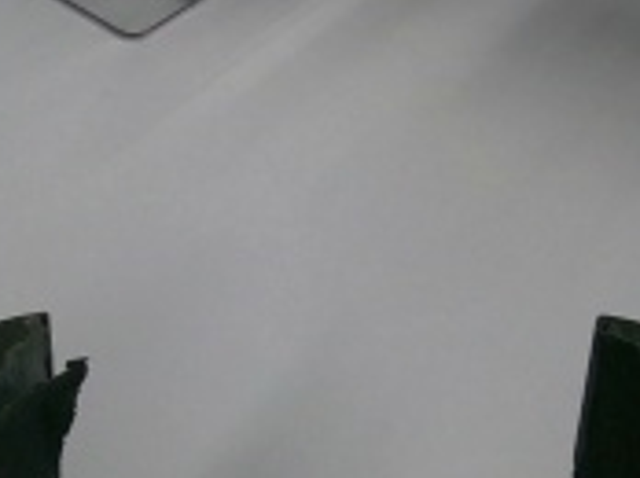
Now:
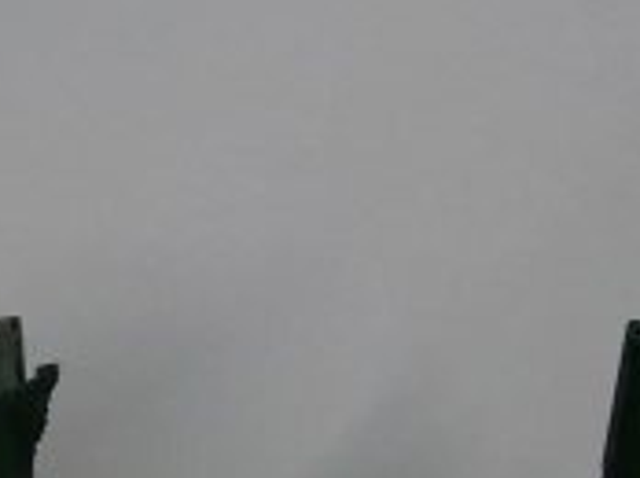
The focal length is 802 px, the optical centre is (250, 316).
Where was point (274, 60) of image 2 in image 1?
[245, 270]
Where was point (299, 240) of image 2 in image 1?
out of view
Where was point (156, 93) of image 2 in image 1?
[134, 325]
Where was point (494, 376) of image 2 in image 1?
out of view
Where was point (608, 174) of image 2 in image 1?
[568, 371]
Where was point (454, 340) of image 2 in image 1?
out of view
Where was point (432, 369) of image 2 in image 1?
out of view
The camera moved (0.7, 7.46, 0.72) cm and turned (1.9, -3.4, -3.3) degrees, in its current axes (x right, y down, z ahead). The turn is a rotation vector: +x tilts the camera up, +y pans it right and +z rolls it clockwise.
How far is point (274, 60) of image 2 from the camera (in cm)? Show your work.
Match in image 1: (245, 270)
Lens distortion: small
Corrected for the turn = (245, 270) rotated by (-1.9, 3.4, 3.3) degrees = (294, 298)
Disparity in y = 298 - 60 = 238 px
Pixels from centre = 298 - 316 = -18 px
Depth = (focal length * move down - pixels from centre * move ahead) / disparity = (802 * 7.46 - (-18) * 0.72) / 238 = (5982.92 - (-12.96)) / 238 = 5995.88 / 238 = 25.2 cm
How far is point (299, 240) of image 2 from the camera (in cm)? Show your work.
Match in image 1: out of view, so can't triangulate
Estimated depth: about 20.7 cm
